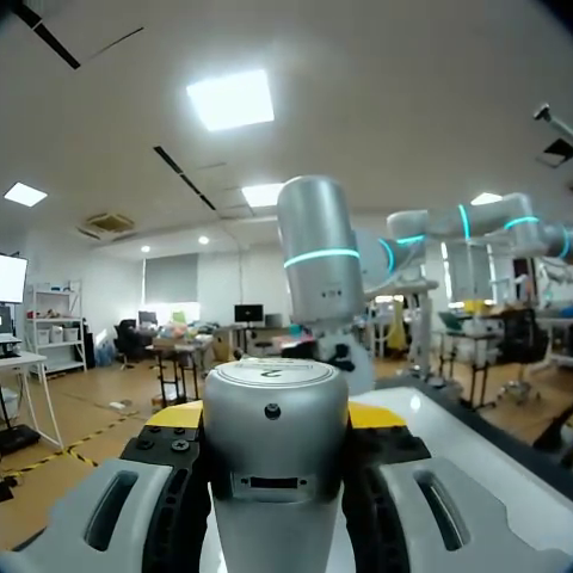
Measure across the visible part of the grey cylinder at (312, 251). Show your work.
Actual size ≈ 9.2 cm
Edges: (284, 256), (355, 244)
Apparent size = sqrt((355 - 284)^2 + (256 - 244)^2) = 72 px
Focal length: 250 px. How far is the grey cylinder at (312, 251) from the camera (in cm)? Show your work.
Depth = focal length * actual size / apparent size = 250 * 9.2 / 72 = 31.9 cm
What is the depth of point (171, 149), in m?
2.050
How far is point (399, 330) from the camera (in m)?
3.734
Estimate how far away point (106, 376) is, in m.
3.366
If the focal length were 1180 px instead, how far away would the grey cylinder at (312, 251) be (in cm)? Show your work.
Depth = focal length * actual size / apparent size = 1180 * 9.2 / 72 = 150.8 cm
